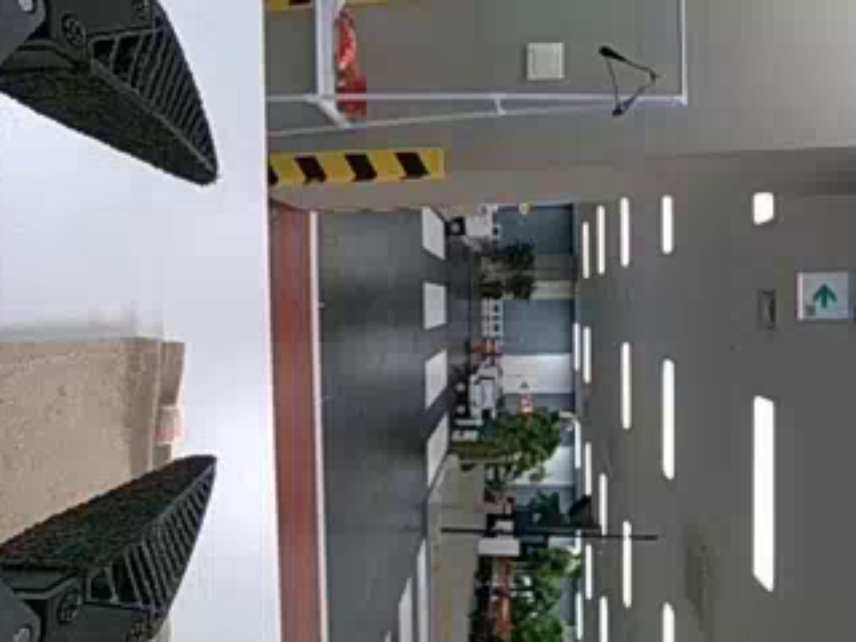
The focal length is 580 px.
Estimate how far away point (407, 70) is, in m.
2.051
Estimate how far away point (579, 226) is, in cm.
939.5
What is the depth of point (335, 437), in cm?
341.5
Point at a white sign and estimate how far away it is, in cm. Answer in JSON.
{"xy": [825, 300], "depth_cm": 275.0}
